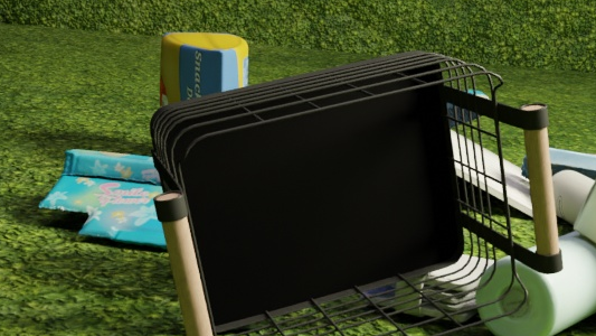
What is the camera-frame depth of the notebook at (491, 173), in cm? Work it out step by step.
Edges: (452, 130), (532, 217)
Real size parallel to the image plane ~ 13.9 cm
Size in the image = sqrt((532 - 452)**2 + (217 - 130)**2) = 118 px
Focal length ~ 1030 px
Distance from the camera = focal length * real size / size in the image = 1030 * 13.9 / 118 = 121.3 cm
